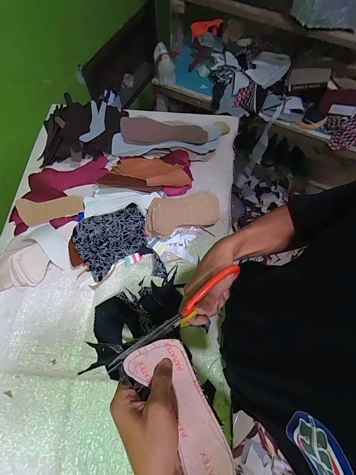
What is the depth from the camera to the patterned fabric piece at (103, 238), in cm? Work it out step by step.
Opposite edges: (79, 258), (143, 215)
True span across the view ≈ 19.3 cm
Span in the image = √((143 − 79)² + (258 − 215)²) = 77 px
Focal length ≈ 240 px
Distance = focal length × true span / span in the image = 240 × 19.3 / 77 = 60.2 cm
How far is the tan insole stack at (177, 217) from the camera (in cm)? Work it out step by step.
Opposite edges: (144, 222), (220, 211)
True span across the view ≈ 19.8 cm
Span in the image = √((220 − 144)² + (222 − 211)²) = 77 px
Distance = focal length × true span / span in the image = 240 × 19.8 / 77 = 61.7 cm
